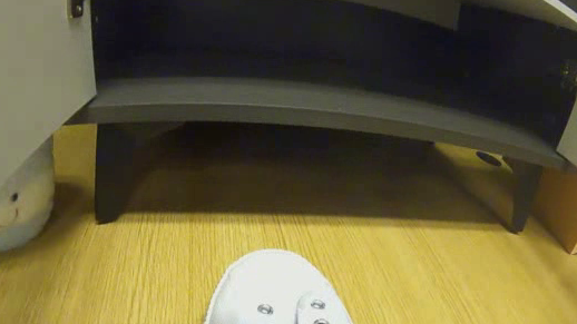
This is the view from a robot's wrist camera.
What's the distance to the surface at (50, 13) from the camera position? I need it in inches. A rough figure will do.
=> 6
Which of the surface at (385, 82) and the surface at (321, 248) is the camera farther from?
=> surface at (385, 82)
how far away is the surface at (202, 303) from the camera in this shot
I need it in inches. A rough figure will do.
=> 9
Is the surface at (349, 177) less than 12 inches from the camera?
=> No
